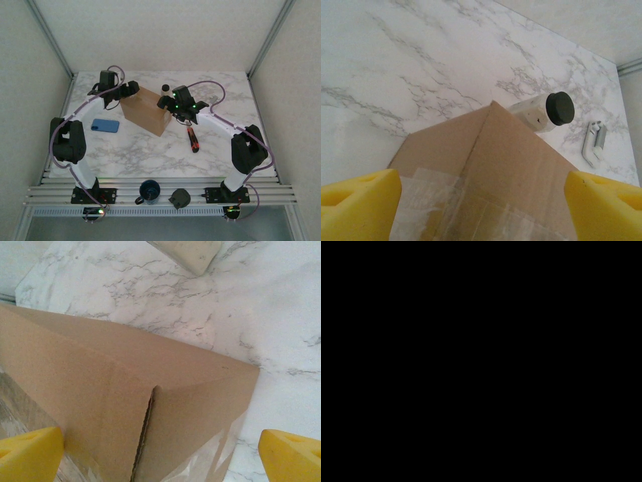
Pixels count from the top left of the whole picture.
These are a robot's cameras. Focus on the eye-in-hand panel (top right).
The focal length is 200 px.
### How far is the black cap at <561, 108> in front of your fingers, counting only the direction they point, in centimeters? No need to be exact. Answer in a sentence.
The remaining forward travel before the fingers are even with the black cap at <561, 108> is 15 cm.

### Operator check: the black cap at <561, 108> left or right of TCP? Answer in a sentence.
In this image, the black cap at <561, 108> sits on the gripper's right.

